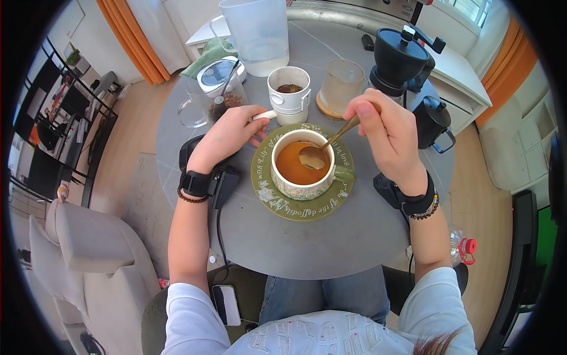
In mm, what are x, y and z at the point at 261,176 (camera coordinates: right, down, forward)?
(-38, -3, 285)

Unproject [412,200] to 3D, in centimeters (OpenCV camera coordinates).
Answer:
(16.2, 2.8, 19.2)

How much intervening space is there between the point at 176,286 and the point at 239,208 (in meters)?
0.17

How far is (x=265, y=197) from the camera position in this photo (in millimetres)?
273

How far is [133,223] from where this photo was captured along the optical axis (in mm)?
877

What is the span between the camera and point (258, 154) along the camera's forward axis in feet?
0.97

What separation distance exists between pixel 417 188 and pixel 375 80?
0.676 ft

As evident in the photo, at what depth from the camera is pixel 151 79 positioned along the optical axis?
106.6 centimetres

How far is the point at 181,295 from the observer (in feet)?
0.65

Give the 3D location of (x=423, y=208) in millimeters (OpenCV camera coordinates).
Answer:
(181, 40, 187)

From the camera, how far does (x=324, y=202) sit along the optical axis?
26.6 centimetres

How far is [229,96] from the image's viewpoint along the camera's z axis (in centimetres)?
35.6

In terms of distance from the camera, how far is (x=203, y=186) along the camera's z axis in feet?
0.79

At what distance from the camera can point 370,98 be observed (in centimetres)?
13.7
